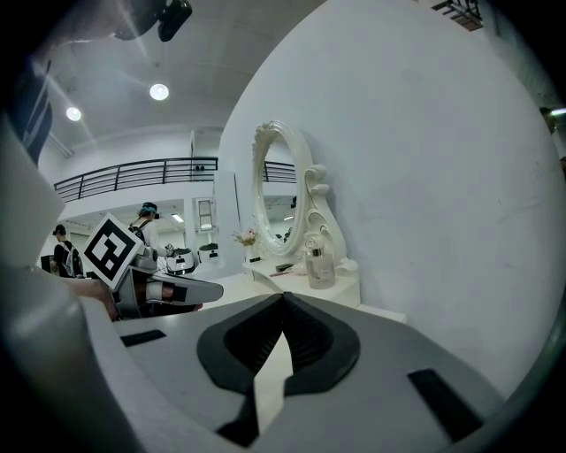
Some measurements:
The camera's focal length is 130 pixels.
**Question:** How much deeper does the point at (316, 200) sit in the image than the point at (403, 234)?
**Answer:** 15.0 centimetres

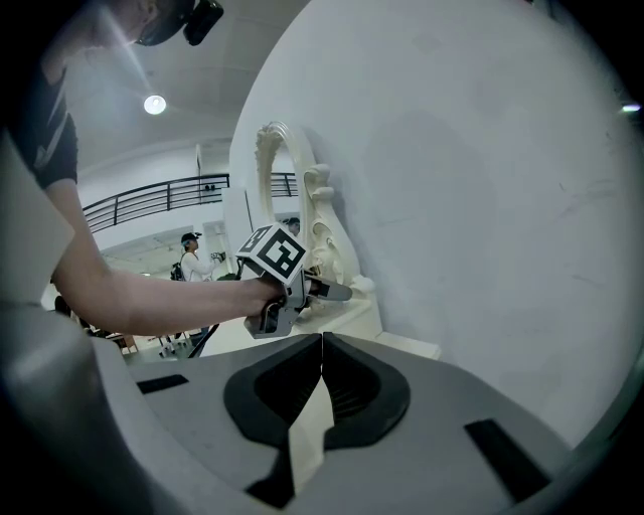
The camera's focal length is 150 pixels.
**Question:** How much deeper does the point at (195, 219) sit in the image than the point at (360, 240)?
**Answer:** 245.6 centimetres

